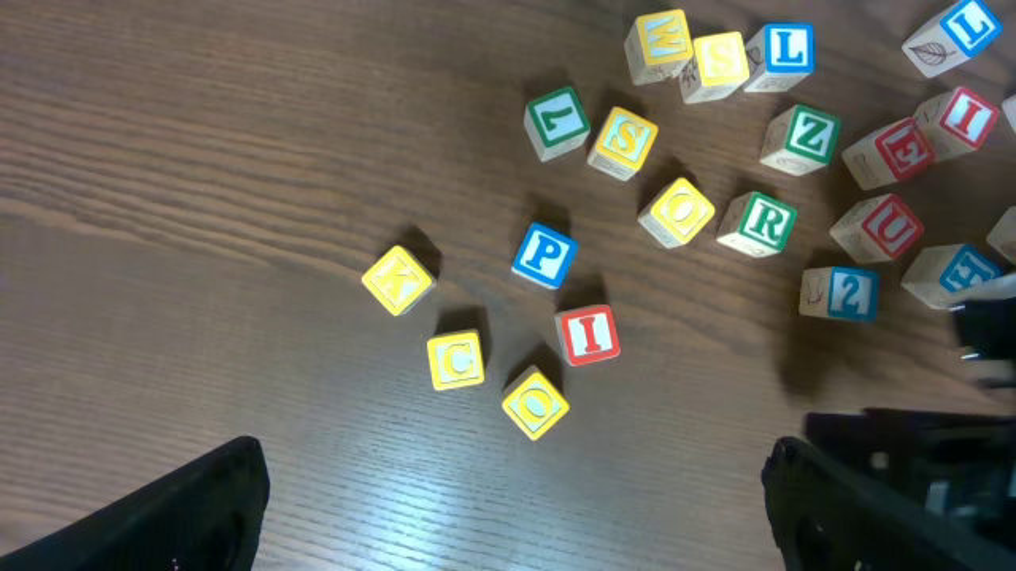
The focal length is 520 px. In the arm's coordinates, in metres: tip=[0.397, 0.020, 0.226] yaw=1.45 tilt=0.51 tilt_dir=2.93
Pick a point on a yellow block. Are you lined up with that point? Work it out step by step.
Yellow block: pixel (453, 349)
Spot straight below the gripper: (490, 358)
Gap right in the image ~ -0.021 m
Gap up in the image ~ 0.009 m
Image right, in the arm's axes = (cos(yaw), sin(yaw)) = (cos(1.45), sin(1.45)) = (0.121, 0.993)
Image up, in the arm's axes = (-sin(yaw), cos(yaw)) = (-0.993, 0.121)
Move = gap right * image right + gap up * image up = -0.021 * (0.121, 0.993) + 0.009 * (-0.993, 0.121) = (-0.011, -0.020) m
Target = tip + move = (0.397, 0.020) + (-0.011, -0.020) = (0.386, 0.000) m
Length of the move = sqrt((-0.011)**2 + (-0.020)**2) = 0.023 m
Lined up (within 0.02 m)? 0.023 >= 0.02, so no
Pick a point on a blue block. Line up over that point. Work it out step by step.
Blue block: pixel (548, 251)
Spot straight below the gripper: (490, 358)
Gap right in the image ~ 0.032 m
Gap up in the image ~ 0.065 m
Image right, in the arm's axes = (cos(yaw), sin(yaw)) = (cos(1.45), sin(1.45)) = (0.121, 0.993)
Image up, in the arm's axes = (-sin(yaw), cos(yaw)) = (-0.993, 0.121)
Move = gap right * image right + gap up * image up = 0.032 * (0.121, 0.993) + 0.065 * (-0.993, 0.121) = (-0.061, 0.040) m
Target = tip + move = (0.397, 0.020) + (-0.061, 0.040) = (0.336, 0.060) m
Length of the move = sqrt((-0.061)**2 + 0.040**2) = 0.073 m
Already lined up (within 0.02 m)? 0.073 >= 0.02, so no
